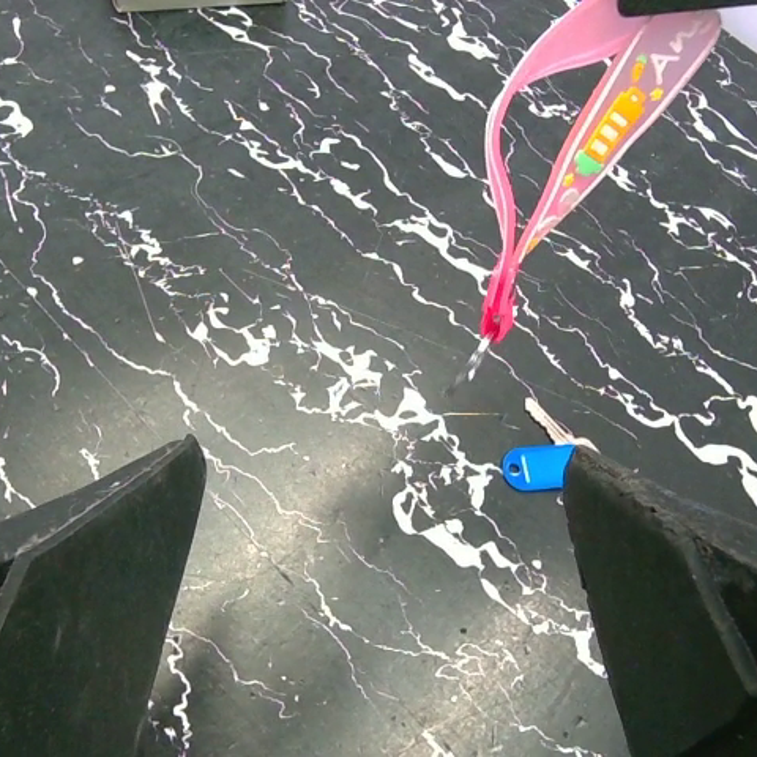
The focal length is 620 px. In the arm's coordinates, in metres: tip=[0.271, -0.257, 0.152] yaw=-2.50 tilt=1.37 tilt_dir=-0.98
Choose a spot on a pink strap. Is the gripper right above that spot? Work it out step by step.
Pink strap: pixel (663, 48)
Going straight down, the gripper lands at: (312, 573)
Gap right in the image: about 0.051 m
Gap up in the image: about 0.082 m
Image right, in the arm's axes = (cos(yaw), sin(yaw)) = (cos(-2.50), sin(-2.50)) = (-0.801, -0.598)
Image up, in the arm's axes = (-sin(yaw), cos(yaw)) = (0.598, -0.801)
Move = gap right * image right + gap up * image up = 0.051 * (-0.801, -0.598) + 0.082 * (0.598, -0.801) = (0.008, -0.096) m
New position = tip + move = (0.271, -0.257) + (0.008, -0.096) = (0.279, -0.353) m
Length of the move = sqrt(0.008^2 + (-0.096)^2) = 0.096 m
Lined up (within 0.02 m)? 0.096 >= 0.02, so no
